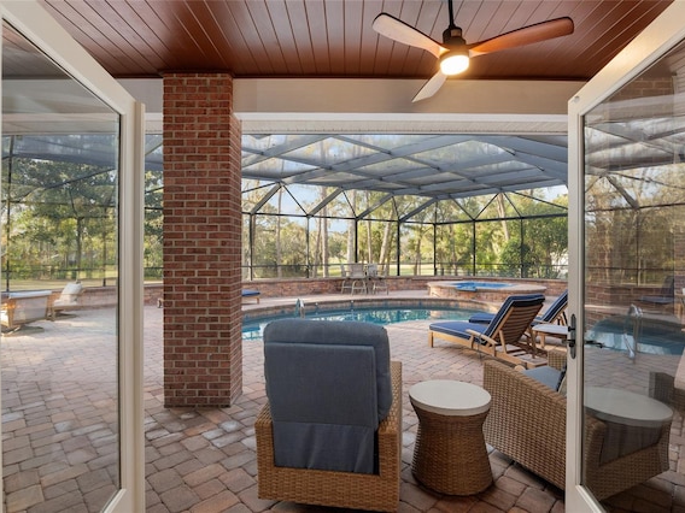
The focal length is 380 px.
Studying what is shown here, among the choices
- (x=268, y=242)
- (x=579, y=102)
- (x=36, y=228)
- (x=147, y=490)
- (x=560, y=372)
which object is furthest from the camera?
(x=268, y=242)

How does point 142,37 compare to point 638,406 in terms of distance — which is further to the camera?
point 142,37

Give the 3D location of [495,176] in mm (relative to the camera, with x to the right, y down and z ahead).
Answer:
(3903, -2047, 9710)

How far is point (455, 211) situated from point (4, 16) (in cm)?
1401

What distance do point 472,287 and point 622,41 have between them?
28.8 feet

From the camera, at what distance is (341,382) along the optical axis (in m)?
1.82

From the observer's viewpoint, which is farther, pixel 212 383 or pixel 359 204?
pixel 359 204

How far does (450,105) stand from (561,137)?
3066 mm

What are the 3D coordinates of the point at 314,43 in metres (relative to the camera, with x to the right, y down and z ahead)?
(-0.23, -1.73, 3.13)

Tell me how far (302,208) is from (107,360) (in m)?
10.3

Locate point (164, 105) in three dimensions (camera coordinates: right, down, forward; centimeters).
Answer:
(-161, -137, 353)

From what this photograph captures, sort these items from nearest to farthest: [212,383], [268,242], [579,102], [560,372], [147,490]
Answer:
1. [579,102]
2. [147,490]
3. [560,372]
4. [212,383]
5. [268,242]

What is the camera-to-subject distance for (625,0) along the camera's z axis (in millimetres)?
2501

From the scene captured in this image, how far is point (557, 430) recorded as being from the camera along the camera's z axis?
6.95ft

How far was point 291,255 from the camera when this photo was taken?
40.3ft

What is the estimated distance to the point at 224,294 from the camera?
3.52 m

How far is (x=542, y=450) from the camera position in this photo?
7.30ft

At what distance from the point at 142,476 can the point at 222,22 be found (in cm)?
295

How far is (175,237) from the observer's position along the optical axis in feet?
11.5

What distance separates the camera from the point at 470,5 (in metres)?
2.59

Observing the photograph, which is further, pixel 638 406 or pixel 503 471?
pixel 503 471

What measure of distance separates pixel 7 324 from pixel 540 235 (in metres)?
13.8

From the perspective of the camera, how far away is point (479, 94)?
381cm
